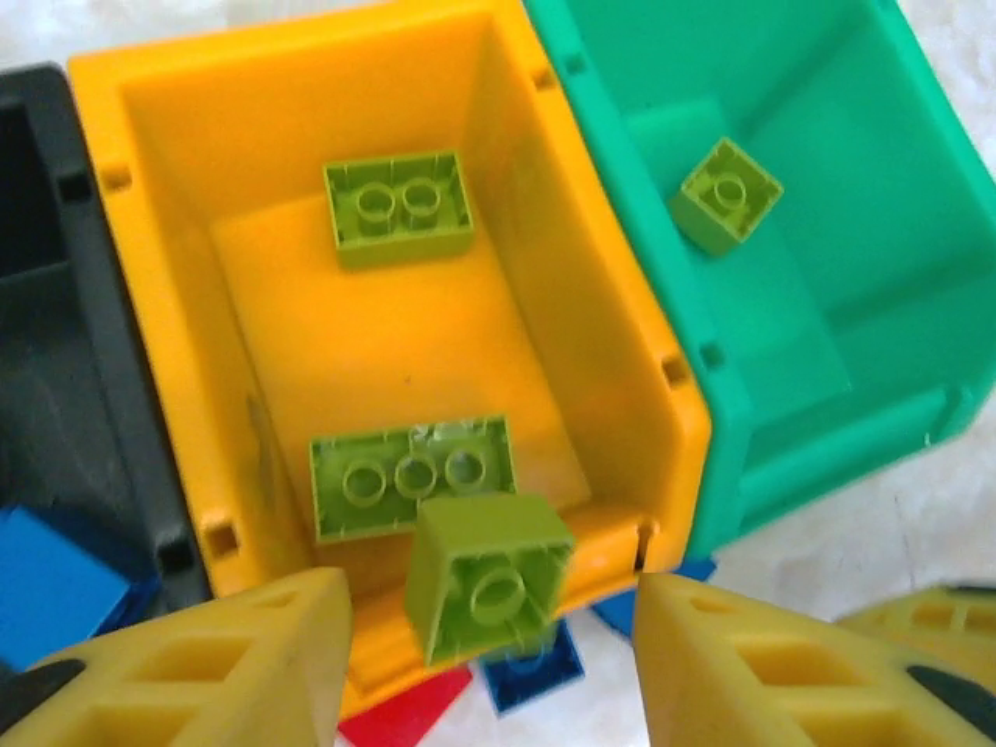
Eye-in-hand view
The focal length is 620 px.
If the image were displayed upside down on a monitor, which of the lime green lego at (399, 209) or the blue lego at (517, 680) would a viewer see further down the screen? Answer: The lime green lego
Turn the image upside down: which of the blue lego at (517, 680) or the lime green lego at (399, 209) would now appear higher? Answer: The blue lego
